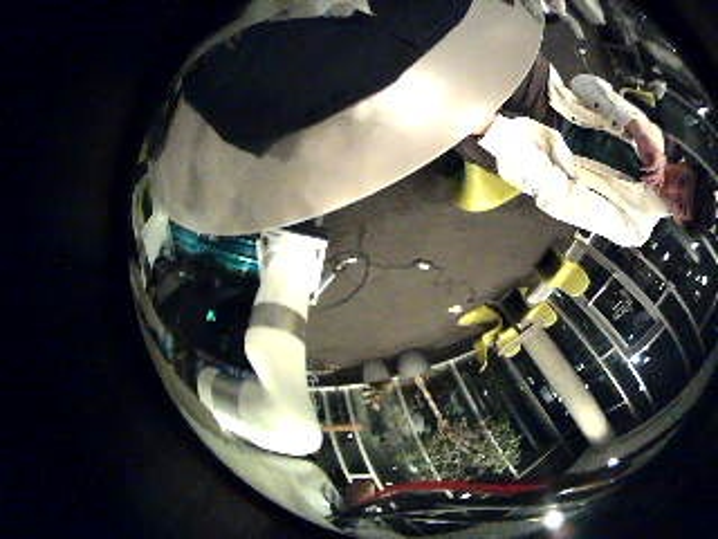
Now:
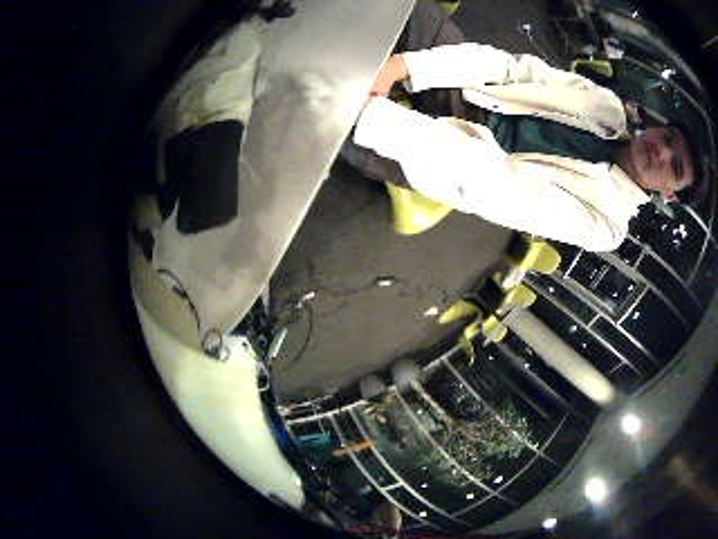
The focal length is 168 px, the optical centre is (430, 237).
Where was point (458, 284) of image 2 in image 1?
[488, 287]
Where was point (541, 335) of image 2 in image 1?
[553, 360]
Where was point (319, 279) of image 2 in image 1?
[366, 246]
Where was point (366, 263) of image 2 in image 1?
[413, 242]
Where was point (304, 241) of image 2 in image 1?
[364, 205]
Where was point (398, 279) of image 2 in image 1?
[436, 266]
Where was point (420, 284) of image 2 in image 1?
[454, 277]
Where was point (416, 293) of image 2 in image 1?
[447, 285]
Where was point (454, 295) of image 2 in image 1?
[480, 298]
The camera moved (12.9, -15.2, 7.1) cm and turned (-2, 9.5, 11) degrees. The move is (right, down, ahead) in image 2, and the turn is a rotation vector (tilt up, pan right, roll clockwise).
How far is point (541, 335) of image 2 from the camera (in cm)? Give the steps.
Same point in image 1: (553, 360)
Lens distortion: too large to triangulate
Estimated depth ≈ 252.1 cm
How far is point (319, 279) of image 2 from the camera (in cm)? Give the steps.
Same point in image 1: (366, 246)
Lens distortion: too large to triangulate
Estimated depth ≈ 98.1 cm
